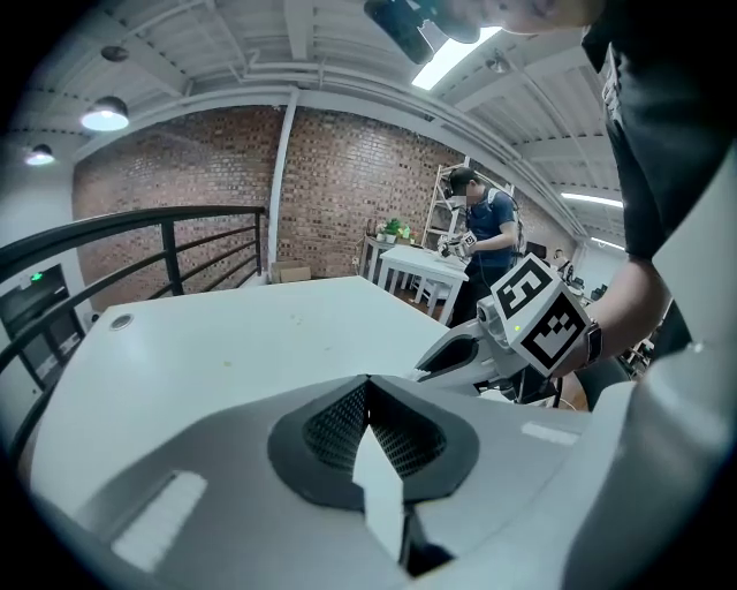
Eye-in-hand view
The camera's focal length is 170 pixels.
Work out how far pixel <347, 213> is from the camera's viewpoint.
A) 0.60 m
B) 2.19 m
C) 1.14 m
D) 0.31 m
B

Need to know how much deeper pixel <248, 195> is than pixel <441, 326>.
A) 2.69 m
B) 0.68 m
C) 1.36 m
C

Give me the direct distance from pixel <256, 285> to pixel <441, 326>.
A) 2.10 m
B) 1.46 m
A

